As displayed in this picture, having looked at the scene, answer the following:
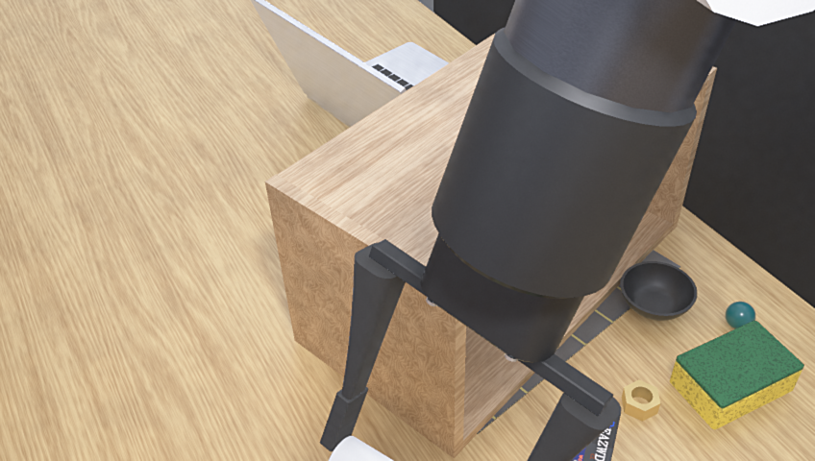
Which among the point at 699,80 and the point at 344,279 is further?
the point at 344,279

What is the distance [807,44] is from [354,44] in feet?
2.178

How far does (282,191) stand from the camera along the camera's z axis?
74.0cm

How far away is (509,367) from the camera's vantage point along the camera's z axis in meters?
0.848

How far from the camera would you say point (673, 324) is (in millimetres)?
900

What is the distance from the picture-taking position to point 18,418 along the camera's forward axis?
837mm

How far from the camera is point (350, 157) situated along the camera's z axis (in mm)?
774

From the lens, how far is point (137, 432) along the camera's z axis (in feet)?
2.692

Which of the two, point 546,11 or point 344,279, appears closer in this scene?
point 546,11

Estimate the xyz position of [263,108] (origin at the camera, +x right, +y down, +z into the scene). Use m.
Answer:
(-0.208, -0.178, 1.223)

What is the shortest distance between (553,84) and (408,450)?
62.3 cm

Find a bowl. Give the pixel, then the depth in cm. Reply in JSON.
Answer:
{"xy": [658, 290], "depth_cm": 92.9}

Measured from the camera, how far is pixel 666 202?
0.986 metres

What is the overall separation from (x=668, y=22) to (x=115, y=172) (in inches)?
40.08

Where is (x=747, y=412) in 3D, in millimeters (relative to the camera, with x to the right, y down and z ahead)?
(326, 175, 811)

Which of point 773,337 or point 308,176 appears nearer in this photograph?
point 308,176

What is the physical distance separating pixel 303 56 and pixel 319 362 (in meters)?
0.428

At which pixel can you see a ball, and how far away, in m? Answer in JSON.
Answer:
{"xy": [739, 314], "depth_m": 0.872}

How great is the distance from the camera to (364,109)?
3.490ft
